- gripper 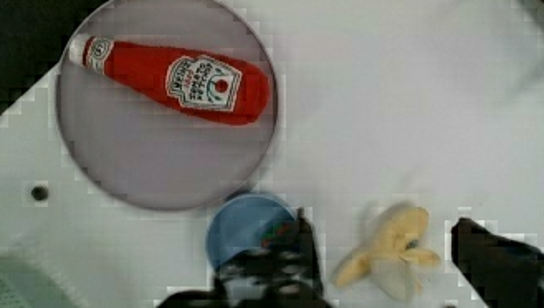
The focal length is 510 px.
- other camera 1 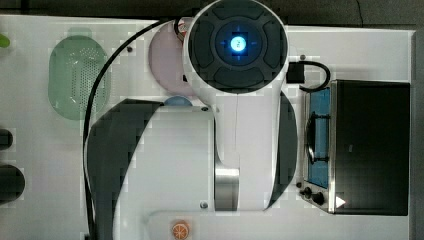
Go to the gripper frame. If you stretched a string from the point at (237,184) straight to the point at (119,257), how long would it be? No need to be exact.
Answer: About 16 centimetres, straight-line.
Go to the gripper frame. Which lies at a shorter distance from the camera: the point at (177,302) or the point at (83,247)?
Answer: Looks like the point at (177,302).
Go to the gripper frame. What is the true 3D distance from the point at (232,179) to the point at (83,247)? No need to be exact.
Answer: It's about 19 centimetres.
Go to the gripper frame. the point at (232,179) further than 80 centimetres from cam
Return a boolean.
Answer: False
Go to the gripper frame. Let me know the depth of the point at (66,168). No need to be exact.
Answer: 59 centimetres.
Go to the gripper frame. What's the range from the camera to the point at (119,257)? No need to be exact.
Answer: Maybe 59 centimetres.
